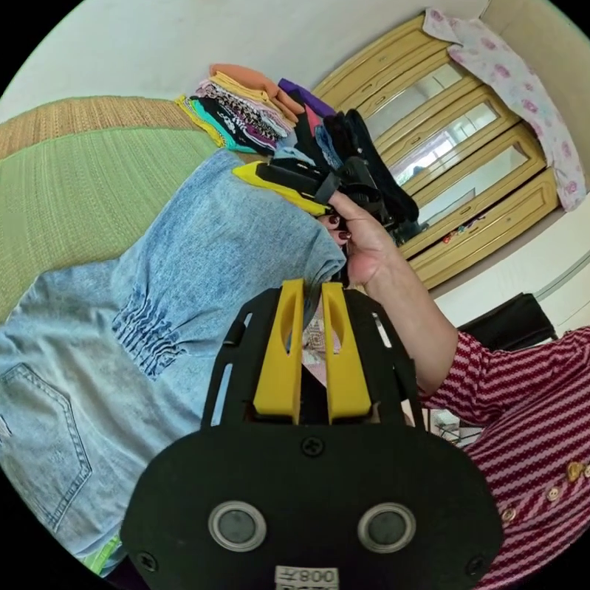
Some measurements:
I'd like the distance from the camera to pixel [266, 119].
1. 0.857 m
2. 1.287 m
3. 0.571 m
3
Distance of pixel [311, 438] relative to pixel [481, 172]?
1. 1.801 m
2. 0.918 m
3. 3.536 m
1
Tell me the distance from the camera to pixel [392, 139].
1. 4.313 m
2. 2.150 m
3. 8.651 m
4. 1.072 m
4
Can you see whether pixel [311, 438] or pixel [230, 139] is farther from the camera?
1. pixel [311, 438]
2. pixel [230, 139]
2
Find the depth of pixel [445, 250].
1. 2.189 m
2. 1.276 m
2
Is the camera more than 0.6 m away from pixel [159, 205]?
1. No
2. Yes
1
Please report the distance between the lens and pixel [481, 172].
1. 8.465 m
2. 1.931 m
3. 4.043 m
4. 0.922 m
4
